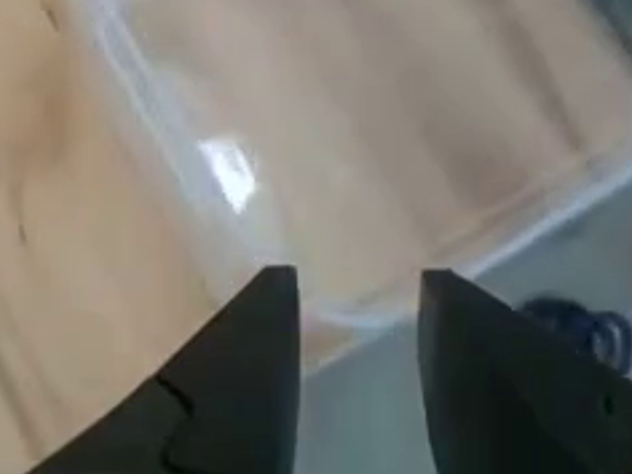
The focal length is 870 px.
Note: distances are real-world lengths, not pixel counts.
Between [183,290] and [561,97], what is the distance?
14.9 centimetres

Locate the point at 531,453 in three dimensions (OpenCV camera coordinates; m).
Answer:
(0.018, 0.018, 0.074)

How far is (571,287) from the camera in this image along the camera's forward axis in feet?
0.937

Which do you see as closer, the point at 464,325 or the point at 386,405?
the point at 464,325

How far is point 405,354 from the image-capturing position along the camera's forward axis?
10.50 inches

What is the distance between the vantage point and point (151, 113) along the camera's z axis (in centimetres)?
26.5

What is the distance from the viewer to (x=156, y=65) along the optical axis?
270 mm

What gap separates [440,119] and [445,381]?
0.674 feet

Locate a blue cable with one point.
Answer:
(574,333)

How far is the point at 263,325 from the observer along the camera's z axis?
88 millimetres

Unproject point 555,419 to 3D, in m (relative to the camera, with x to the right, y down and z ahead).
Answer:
(0.019, 0.014, 0.070)

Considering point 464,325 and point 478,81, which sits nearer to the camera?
point 464,325

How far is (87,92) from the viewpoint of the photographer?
0.858ft

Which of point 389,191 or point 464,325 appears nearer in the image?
point 464,325

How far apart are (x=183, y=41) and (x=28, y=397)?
4.65 inches

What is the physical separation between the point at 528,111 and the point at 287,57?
0.086 metres

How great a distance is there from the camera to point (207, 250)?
0.259m

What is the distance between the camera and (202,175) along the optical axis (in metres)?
0.265
